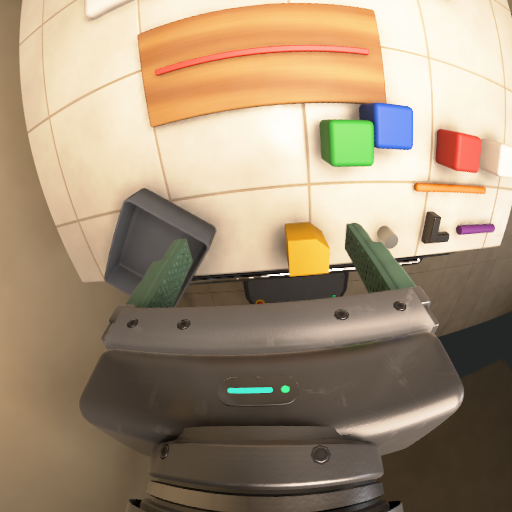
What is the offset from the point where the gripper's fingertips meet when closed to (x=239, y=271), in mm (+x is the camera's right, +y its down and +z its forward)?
(-32, 32, 189)

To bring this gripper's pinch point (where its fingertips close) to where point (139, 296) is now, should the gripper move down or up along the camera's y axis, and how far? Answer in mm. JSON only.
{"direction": "down", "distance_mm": 29}

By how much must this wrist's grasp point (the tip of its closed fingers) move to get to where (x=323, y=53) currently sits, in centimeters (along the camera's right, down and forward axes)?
(6.6, -21.0, 2.1)

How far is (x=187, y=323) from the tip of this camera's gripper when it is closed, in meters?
0.10

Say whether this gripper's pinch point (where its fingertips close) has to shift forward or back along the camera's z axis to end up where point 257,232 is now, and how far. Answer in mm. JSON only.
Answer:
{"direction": "forward", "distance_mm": 154}

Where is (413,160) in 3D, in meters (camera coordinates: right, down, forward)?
(0.209, -0.127, 0.250)

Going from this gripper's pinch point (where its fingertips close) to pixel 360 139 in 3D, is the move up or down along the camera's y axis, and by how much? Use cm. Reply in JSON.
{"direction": "up", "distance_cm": 10.7}

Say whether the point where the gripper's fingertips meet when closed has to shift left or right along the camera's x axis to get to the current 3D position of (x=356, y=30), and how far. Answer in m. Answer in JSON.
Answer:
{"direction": "right", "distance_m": 0.105}

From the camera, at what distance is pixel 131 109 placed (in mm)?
229

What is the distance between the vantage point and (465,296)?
1555 mm

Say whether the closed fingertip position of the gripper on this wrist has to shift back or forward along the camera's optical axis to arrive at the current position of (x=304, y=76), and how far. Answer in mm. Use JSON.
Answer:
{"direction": "forward", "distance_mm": 38}

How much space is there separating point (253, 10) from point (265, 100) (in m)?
0.12

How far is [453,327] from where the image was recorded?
1.78 meters

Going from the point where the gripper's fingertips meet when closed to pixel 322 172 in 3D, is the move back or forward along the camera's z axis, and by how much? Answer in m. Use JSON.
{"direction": "forward", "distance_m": 0.107}

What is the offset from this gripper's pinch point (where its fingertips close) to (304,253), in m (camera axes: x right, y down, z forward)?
(0.049, 0.006, 0.110)

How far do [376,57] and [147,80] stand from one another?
0.26 meters

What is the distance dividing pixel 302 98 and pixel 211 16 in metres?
0.14

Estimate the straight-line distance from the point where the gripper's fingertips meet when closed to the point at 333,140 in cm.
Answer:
13.1

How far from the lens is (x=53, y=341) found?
0.48 m

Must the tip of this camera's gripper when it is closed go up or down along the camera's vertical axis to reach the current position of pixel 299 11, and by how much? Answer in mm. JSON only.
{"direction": "up", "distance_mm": 256}
